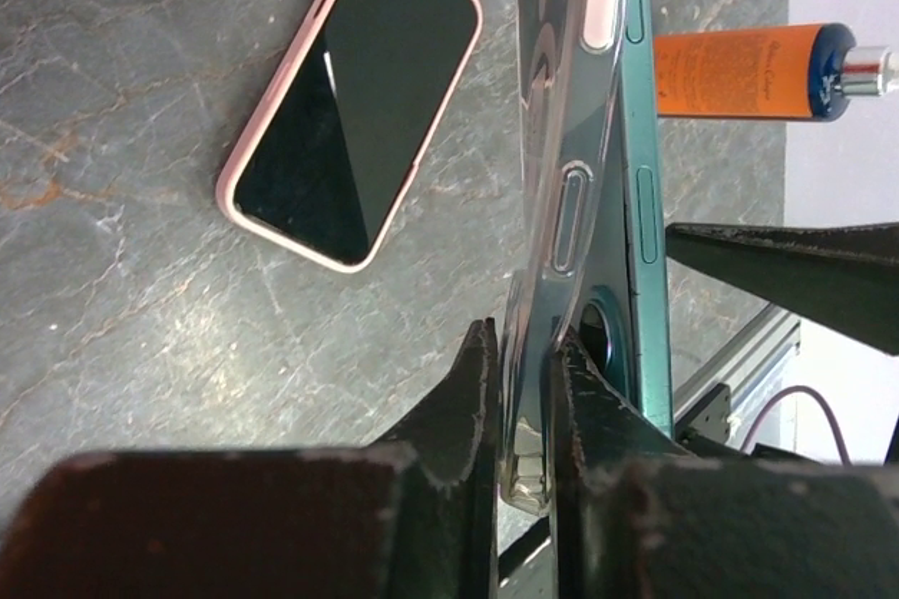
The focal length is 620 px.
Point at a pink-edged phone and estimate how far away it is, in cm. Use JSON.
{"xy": [334, 141], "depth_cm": 26.6}
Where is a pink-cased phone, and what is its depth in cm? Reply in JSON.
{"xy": [317, 15], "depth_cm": 25.1}
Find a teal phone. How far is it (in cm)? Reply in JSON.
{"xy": [625, 301], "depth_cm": 11.6}
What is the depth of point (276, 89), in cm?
24.4
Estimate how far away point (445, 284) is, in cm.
34.0
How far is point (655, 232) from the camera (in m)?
0.117
